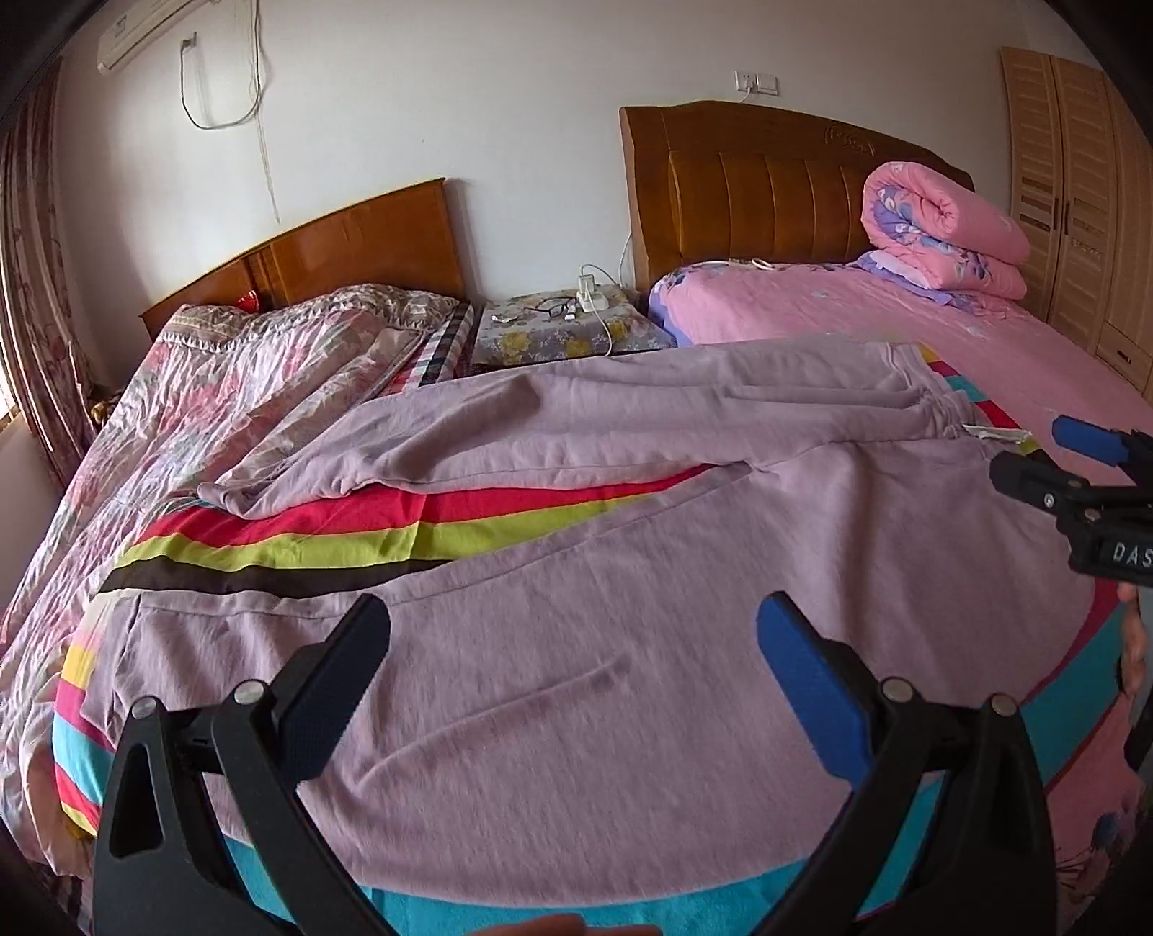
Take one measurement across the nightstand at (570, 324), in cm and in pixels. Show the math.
Actual size ≈ 50.4 cm
Edges: (476, 336), (644, 315)
Size in pixels = sqrt((644 - 476)^2 + (336 - 315)^2) = 169 px
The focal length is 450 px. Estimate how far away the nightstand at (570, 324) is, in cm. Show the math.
Distance from the camera = focal length * actual size / size in pixels = 450 * 50.4 / 169 = 134.2 cm
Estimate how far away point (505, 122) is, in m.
1.14
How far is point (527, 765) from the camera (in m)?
0.21
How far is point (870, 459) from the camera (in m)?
0.33
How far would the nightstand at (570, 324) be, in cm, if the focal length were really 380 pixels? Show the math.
Distance from the camera = focal length * actual size / size in pixels = 380 * 50.4 / 169 = 113.3 cm
